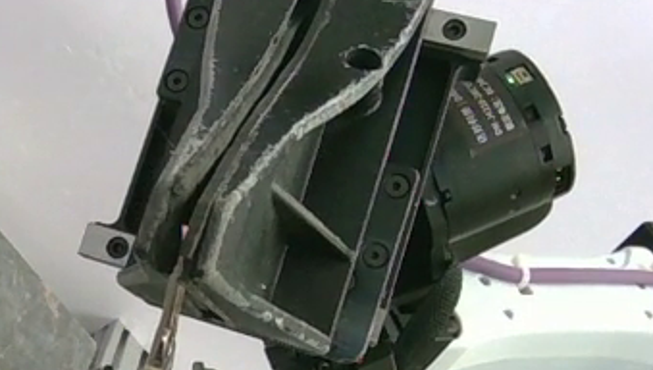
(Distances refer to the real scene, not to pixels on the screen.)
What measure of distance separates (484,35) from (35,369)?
488 millimetres

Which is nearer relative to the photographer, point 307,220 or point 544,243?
point 307,220

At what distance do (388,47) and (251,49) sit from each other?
3.1 cm

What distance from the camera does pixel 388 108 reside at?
210 millimetres

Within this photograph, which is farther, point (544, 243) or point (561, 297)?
point (544, 243)

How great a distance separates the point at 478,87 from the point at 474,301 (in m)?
0.122

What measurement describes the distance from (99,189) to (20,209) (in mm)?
76

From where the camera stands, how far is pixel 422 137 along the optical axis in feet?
0.749

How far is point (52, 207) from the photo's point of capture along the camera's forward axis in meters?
0.736

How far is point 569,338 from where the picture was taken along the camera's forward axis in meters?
0.417

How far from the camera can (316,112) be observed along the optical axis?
172 mm

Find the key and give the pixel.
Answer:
[160,338]

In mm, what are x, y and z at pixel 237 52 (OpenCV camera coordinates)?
(-20, -28, 186)

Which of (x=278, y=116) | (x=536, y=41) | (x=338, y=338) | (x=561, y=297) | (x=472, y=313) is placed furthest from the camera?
(x=536, y=41)

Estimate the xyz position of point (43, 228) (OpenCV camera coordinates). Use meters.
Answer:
(-0.260, 0.038, 0.739)

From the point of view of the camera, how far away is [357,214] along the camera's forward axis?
205mm

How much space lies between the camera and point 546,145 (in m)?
0.299

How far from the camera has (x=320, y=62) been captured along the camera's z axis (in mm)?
187
